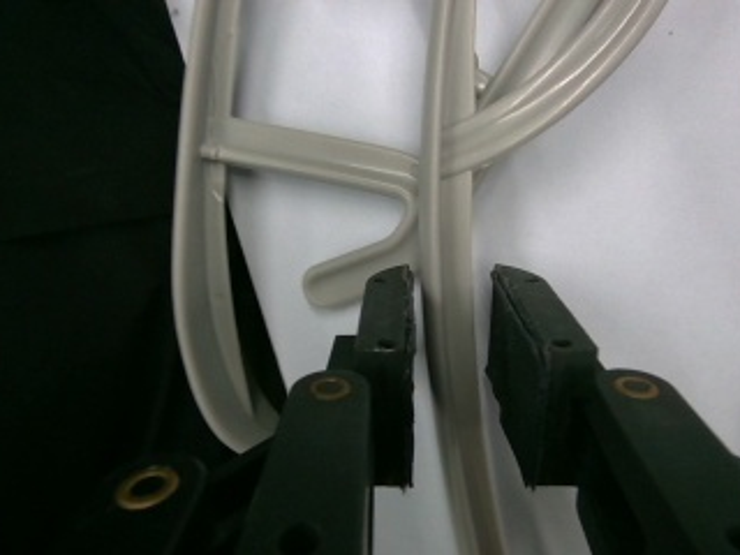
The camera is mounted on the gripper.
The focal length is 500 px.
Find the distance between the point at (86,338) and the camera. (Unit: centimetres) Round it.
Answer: I'd estimate 17 centimetres.
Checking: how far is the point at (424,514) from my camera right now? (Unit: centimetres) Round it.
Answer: I'd say 11 centimetres.
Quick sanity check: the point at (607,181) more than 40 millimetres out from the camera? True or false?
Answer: true
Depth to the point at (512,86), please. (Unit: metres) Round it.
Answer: 0.09 metres from the camera.
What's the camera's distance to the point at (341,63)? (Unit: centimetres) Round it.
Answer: Somewhere near 12 centimetres.
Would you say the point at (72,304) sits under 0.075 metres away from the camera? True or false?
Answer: false
